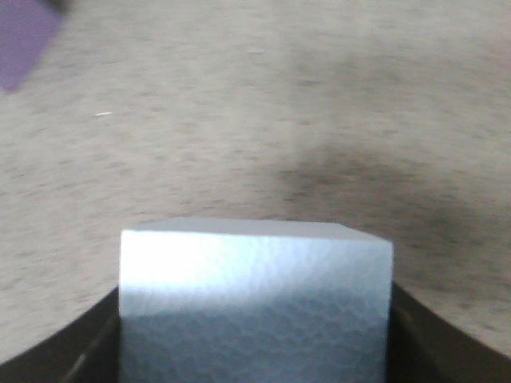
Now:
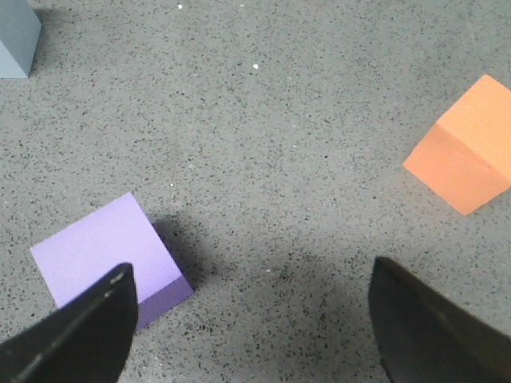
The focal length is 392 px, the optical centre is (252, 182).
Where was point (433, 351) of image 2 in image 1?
on the gripper
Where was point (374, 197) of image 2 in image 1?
out of view
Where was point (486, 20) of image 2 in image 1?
out of view
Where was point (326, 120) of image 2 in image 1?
out of view
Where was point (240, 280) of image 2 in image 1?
out of view
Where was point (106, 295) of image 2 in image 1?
on the gripper
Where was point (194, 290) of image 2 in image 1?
out of view
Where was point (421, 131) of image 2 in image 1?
out of view
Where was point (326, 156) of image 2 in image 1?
out of view
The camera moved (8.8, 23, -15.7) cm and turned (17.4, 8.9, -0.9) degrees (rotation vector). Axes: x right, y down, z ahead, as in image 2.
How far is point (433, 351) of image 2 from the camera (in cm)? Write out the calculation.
Match in image 1: it moves with the camera, so can't triangulate
Depth ≈ 8.1 cm
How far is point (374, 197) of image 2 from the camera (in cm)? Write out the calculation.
Match in image 1: out of view, so can't triangulate
Depth ≈ 30.1 cm
